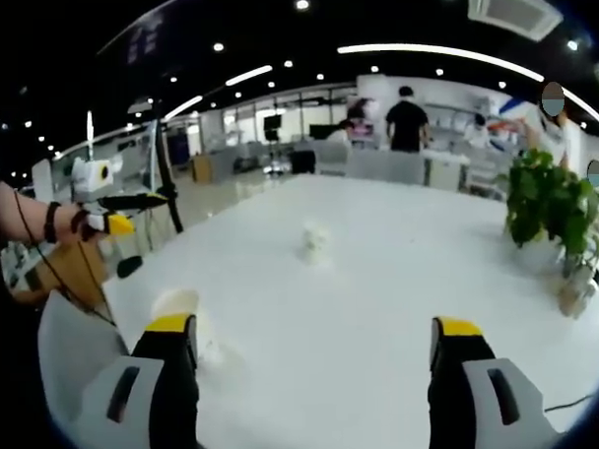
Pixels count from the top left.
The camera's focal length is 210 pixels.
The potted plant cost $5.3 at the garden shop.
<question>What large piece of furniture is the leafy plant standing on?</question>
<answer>the table</answer>
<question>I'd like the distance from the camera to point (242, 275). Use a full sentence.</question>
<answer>In this image, the depth of point (242, 275) is roughly 44.0 cm.</answer>
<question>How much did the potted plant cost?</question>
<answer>$5.3</answer>
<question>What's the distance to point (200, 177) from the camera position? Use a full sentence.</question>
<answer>In camera coordinates, point (200, 177) has a depth of 513.1 cm.</answer>
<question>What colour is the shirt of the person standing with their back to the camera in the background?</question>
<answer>black</answer>
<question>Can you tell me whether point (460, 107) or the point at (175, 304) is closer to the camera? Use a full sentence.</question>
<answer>Between point (460, 107) and the point at (175, 304), the one closer to the camera is the point at (175, 304).</answer>
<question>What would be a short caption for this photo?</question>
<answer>A robot gripper's view of an office table</answer>
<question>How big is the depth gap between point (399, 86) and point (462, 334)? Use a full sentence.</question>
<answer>Taking point (462, 334) as the reference, point (399, 86) is farther away by 363.0 cm.</answer>
